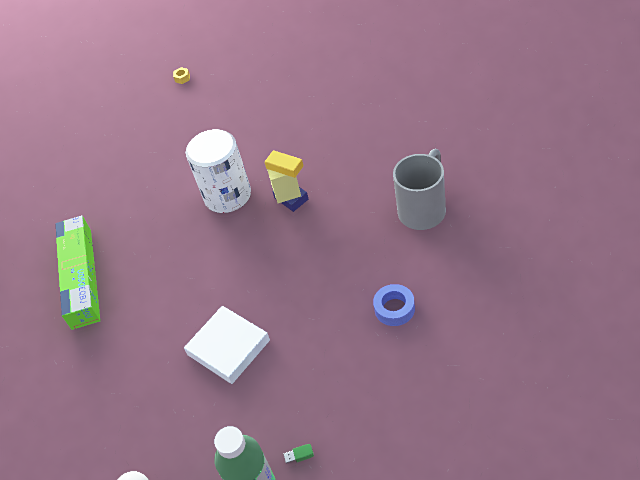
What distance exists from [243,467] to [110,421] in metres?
0.26

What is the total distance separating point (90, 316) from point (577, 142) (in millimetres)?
748

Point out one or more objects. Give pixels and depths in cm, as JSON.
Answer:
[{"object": "plug", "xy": [299, 454], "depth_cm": 99.9}]

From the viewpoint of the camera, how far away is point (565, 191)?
119.6 centimetres

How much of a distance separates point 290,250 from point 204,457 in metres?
0.32

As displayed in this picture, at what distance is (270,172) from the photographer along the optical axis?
3.967 ft

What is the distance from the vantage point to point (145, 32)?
1.58 m

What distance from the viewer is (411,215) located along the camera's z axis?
1172 millimetres

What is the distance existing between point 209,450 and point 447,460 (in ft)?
0.94

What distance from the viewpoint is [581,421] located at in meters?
0.98

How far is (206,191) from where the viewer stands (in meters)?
1.23

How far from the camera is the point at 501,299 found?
1101mm

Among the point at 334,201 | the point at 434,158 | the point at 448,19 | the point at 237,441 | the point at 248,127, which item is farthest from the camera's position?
the point at 448,19

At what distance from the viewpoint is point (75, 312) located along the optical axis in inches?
45.22

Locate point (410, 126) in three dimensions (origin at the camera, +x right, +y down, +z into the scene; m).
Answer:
(0.142, -0.178, 1.323)

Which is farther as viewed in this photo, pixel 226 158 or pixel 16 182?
pixel 16 182

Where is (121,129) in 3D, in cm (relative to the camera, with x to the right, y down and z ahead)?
(-33.5, -18.7, 142.1)

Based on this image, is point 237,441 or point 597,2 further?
point 597,2
